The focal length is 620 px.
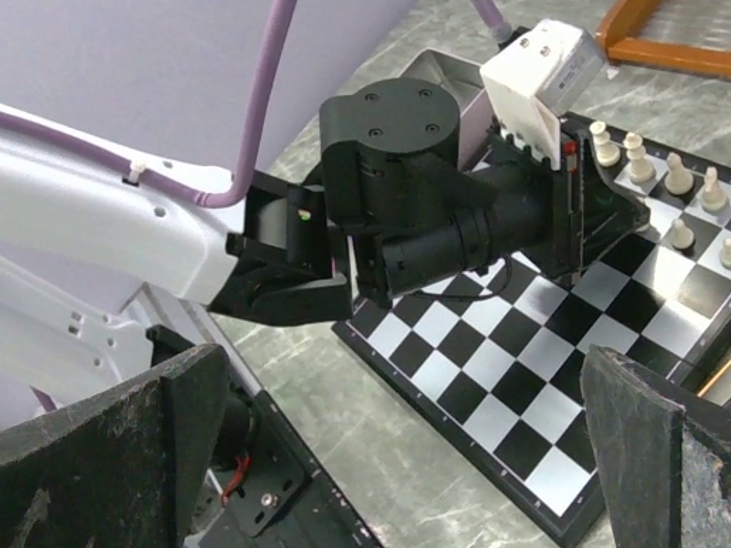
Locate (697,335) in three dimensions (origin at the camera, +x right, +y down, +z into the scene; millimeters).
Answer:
(216, 40, 380)

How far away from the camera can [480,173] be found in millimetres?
365

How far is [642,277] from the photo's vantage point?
420mm

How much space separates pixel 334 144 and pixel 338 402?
301 mm

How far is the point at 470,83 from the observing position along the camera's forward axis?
624 millimetres

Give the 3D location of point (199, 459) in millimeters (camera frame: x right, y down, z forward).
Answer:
(-35, 39, 134)

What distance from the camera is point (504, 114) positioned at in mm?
350

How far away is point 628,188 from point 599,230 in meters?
0.09

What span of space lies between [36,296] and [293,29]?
1.547 ft

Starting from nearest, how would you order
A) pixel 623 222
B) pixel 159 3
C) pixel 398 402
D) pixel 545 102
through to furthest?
1. pixel 545 102
2. pixel 623 222
3. pixel 398 402
4. pixel 159 3

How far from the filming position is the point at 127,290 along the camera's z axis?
2.600ft

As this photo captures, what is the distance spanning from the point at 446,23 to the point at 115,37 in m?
0.36

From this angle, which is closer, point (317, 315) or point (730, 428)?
point (730, 428)

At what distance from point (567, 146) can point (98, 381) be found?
335 mm

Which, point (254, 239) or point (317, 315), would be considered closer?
point (254, 239)

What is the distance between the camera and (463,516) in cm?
42.8

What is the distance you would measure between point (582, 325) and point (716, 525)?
1.207ft

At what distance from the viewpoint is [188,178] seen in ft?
1.08

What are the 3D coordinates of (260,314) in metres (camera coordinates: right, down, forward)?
(-0.058, 0.023, 0.354)

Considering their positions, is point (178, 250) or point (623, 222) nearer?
point (178, 250)

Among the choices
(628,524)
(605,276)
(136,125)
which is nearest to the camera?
(628,524)

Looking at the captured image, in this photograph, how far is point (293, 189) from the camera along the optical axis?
0.36m

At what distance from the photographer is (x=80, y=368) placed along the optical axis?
0.42 meters
